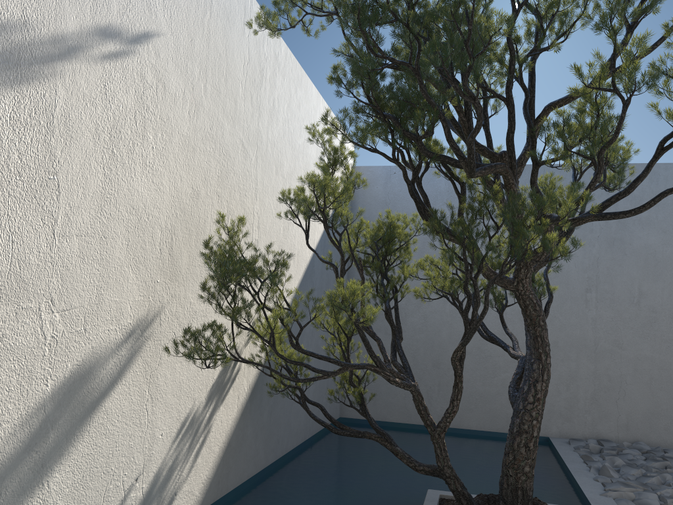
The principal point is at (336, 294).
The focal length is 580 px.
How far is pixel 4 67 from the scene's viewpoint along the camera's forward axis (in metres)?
1.74

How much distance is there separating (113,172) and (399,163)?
1.24 meters

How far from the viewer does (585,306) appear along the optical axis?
5785 mm

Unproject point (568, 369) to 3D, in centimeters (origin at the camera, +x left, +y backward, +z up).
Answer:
(-231, -579, -74)

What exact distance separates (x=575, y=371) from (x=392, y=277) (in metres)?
3.02

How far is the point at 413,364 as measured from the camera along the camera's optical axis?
616 cm

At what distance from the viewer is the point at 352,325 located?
134 inches

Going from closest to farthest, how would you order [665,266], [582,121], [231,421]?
[582,121], [231,421], [665,266]

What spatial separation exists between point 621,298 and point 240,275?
4595 millimetres

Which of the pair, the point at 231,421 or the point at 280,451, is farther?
the point at 280,451

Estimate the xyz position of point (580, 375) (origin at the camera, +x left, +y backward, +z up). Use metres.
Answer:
(-2.41, -5.76, -0.80)

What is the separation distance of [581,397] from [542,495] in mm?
2110

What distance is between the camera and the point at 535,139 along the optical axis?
266 centimetres

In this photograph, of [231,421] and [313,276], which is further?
[313,276]

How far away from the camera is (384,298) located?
12.0ft

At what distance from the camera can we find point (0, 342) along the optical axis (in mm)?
1769

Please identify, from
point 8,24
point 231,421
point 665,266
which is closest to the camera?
point 8,24

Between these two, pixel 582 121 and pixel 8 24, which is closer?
pixel 8 24

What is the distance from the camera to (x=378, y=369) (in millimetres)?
2974

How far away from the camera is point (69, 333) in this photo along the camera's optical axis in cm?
207

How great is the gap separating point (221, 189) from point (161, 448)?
1.40 metres

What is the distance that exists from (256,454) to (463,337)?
1787mm

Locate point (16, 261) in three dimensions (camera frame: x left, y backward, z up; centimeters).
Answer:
(100, -182, 10)
